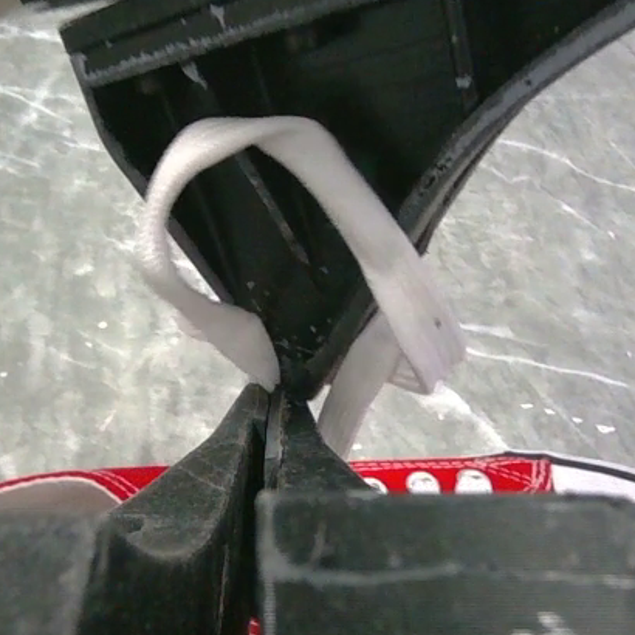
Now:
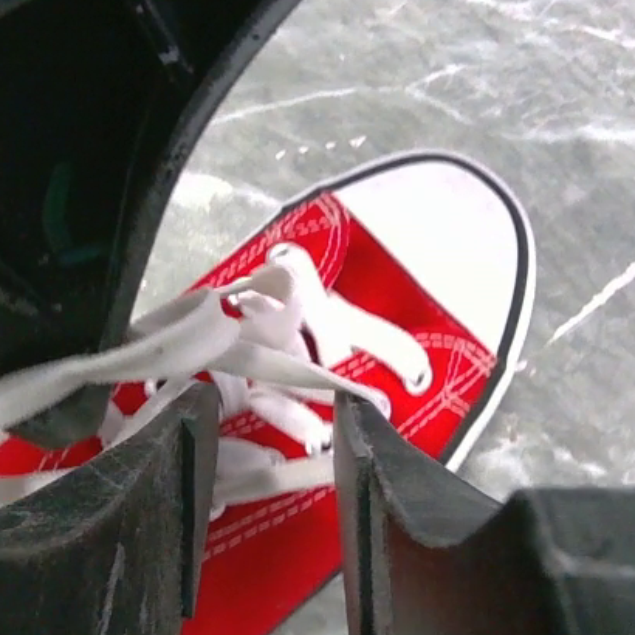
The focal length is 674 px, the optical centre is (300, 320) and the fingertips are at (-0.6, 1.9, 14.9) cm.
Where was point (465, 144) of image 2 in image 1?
out of view
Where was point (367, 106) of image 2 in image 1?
[632, 404]
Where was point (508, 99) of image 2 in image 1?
out of view
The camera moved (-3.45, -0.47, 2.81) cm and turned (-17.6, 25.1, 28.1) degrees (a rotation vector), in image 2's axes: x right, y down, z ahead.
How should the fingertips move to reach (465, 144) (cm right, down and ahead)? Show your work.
In image 1: out of view, so can't triangulate
Estimated depth ~ 26.0 cm
Right of the camera = (x - centre x) * depth / focal length = (465 - 300) * 26.0 / 674 = 6.4 cm
Down from the camera = (y - centre y) * depth / focal length = (144 - 320) * 26.0 / 674 = -6.8 cm
From the fingertips = (right, down, depth) - fingertips = (6.4, -6.8, 26.0) - (-0.6, 1.9, 14.9) = (7.0, -8.7, 11.1) cm
Between the fingers? no
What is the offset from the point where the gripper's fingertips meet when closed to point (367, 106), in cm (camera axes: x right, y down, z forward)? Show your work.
In image 1: (632, 404)
Lens distortion: small
With the camera's turn undone = (632, 404) rotated by (17.6, -25.1, -28.1) degrees = (279, 115)
Disparity in x = 279 - 367 = -88 px
Pixels from centre = 279 - 300 = -21 px
Depth = (focal length * move right - pixels from centre * move ahead) / disparity = (674 * (-3.45) - (-21) * 2.81) / (-88) = (-2325.3 - (-59.01)) / (-88) = -2266.29 / (-88) = 25.8 cm
Right of the camera = (x - centre x) * depth / focal length = (367 - 300) * 25.8 / 674 = 2.6 cm
Down from the camera = (y - centre y) * depth / focal length = (106 - 320) * 25.8 / 674 = -8.2 cm
From the fingertips = (right, down, depth) - fingertips = (2.6, -8.2, 25.8) - (-0.6, 1.9, 14.9) = (3.2, -10.1, 10.9) cm
Between the fingers? no
